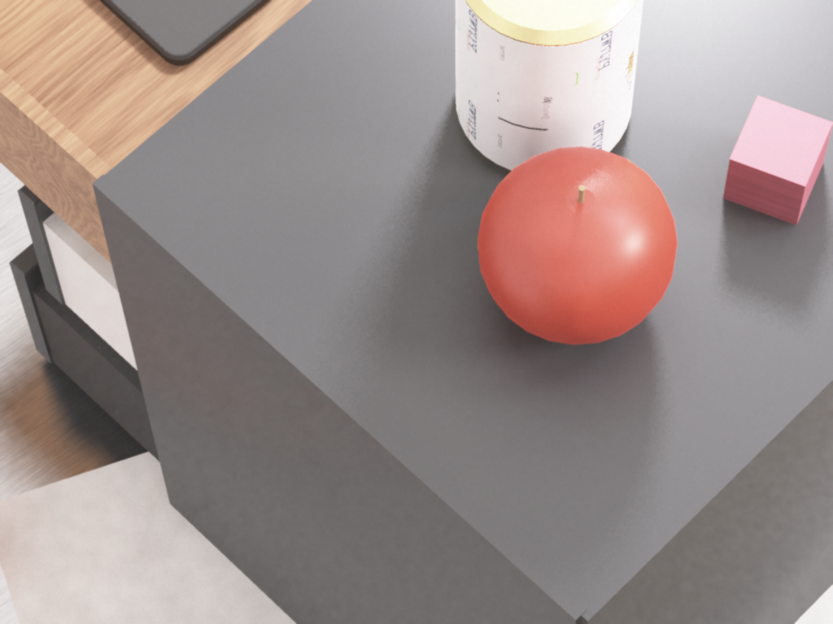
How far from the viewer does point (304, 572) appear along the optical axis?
133.4 centimetres

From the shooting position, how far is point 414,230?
3.726 ft

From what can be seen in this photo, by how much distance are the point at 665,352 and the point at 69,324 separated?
404 mm

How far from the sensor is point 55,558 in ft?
4.733

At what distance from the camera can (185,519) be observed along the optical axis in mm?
1452

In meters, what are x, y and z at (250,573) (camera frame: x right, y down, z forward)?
(-0.086, 0.135, 1.423)

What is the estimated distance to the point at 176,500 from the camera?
1.438 m

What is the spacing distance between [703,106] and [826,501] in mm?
213

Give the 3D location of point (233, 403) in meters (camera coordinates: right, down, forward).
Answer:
(-0.081, 0.041, 1.219)

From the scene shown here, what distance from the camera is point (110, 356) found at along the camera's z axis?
4.572 ft

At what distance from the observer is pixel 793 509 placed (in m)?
1.217

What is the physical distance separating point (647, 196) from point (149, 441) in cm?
45.6

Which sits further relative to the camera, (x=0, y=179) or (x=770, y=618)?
(x=0, y=179)

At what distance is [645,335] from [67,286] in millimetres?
356

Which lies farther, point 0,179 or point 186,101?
point 0,179

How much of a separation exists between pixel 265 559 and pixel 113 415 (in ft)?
0.465

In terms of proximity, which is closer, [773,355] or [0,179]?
[773,355]

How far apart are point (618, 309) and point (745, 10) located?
18.5cm

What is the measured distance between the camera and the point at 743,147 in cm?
111.4

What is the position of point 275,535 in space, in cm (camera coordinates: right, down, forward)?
(-6.8, 10.8, 132.7)

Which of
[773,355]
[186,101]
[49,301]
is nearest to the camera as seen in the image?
[773,355]

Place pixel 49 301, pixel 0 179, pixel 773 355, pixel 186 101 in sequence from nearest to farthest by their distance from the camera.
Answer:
1. pixel 773 355
2. pixel 186 101
3. pixel 49 301
4. pixel 0 179

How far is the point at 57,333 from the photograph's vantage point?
4.706ft
